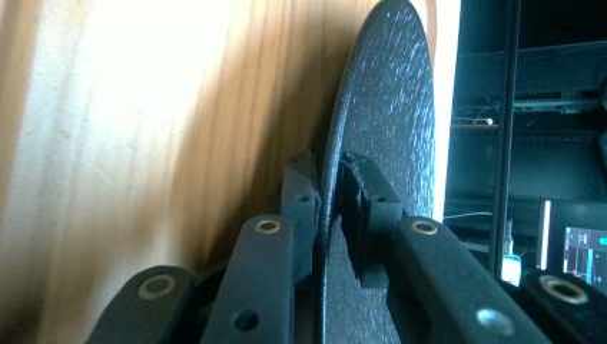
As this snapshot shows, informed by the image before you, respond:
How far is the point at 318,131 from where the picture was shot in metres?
0.127

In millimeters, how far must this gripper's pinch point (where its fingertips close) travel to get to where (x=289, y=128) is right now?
28

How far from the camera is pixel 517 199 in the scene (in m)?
1.538

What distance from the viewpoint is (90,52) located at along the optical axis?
0.063 meters

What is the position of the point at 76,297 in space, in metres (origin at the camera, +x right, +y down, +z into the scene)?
(-0.046, 0.026, 0.063)

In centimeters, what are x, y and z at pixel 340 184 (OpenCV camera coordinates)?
(1.2, 0.4, 9.7)

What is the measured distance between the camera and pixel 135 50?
2.77 inches

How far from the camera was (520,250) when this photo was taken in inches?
60.14

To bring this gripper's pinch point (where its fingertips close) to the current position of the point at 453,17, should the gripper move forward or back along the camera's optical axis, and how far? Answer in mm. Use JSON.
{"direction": "forward", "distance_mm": 289}

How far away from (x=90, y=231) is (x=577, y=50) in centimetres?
154.3

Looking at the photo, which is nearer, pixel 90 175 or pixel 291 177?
pixel 90 175

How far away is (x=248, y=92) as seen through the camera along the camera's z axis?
0.332 ft

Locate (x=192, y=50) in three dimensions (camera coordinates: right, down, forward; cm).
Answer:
(-2.9, -3.2, 8.3)

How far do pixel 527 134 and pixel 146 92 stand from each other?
2.069 m

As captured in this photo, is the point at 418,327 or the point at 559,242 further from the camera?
the point at 559,242

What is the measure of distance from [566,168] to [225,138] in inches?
77.07

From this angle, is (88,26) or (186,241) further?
(186,241)

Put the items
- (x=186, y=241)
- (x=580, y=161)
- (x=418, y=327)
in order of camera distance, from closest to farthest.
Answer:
(x=418, y=327) → (x=186, y=241) → (x=580, y=161)

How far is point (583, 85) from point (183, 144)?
157.6cm

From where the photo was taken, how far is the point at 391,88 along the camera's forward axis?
7.10 inches

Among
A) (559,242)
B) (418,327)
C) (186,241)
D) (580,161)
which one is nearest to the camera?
(418,327)

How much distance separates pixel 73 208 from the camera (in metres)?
0.062

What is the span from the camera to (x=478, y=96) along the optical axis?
1.436 m

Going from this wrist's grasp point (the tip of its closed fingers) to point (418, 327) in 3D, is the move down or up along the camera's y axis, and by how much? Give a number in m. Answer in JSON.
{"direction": "down", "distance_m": 0.024}

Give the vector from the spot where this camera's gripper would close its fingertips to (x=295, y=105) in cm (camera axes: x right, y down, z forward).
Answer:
(-1.2, -3.3, 1.1)
